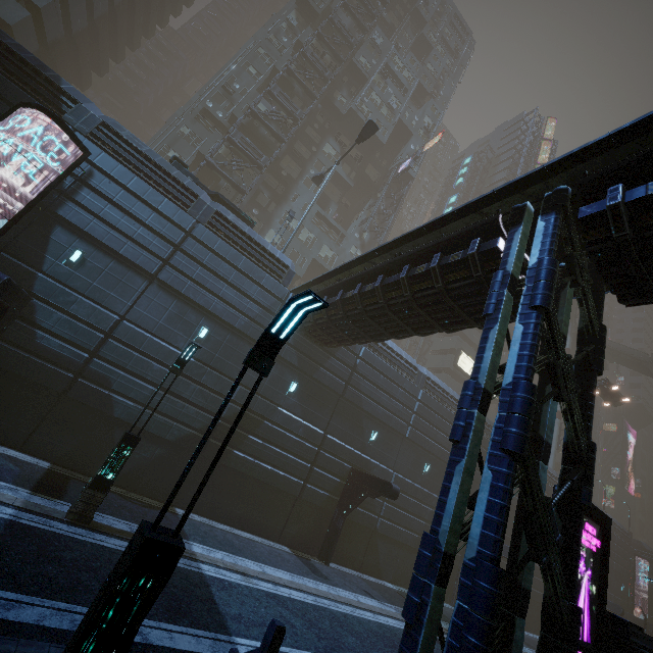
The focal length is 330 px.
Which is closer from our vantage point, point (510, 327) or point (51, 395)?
point (51, 395)

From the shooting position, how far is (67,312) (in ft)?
43.5

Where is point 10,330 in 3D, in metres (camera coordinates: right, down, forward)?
(-11.83, 0.13, 12.23)

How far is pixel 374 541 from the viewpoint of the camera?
65.7 feet

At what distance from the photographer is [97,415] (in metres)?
13.5

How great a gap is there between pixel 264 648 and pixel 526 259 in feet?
35.7

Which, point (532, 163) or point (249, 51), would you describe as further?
point (532, 163)

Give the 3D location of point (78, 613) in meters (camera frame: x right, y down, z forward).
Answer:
(-4.41, 5.10, 5.79)

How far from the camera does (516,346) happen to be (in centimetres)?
649

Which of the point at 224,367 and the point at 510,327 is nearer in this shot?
the point at 224,367

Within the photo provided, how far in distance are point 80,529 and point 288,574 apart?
7.91 metres

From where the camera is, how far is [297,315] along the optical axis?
4.59 m

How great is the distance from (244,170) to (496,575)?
35.2 m

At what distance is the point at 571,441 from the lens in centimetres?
693

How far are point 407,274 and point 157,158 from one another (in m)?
14.1

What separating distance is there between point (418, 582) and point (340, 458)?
14398 millimetres

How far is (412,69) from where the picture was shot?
4944cm

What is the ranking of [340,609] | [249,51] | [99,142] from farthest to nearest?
[249,51], [99,142], [340,609]

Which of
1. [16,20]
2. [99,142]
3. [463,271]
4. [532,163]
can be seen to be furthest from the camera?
[532,163]

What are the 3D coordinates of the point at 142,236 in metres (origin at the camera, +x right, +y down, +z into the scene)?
(-8.48, -4.16, 15.04)

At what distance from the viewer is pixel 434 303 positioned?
11.2 meters

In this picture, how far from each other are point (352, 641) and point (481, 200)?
13.6m

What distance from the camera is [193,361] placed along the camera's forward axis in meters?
15.5
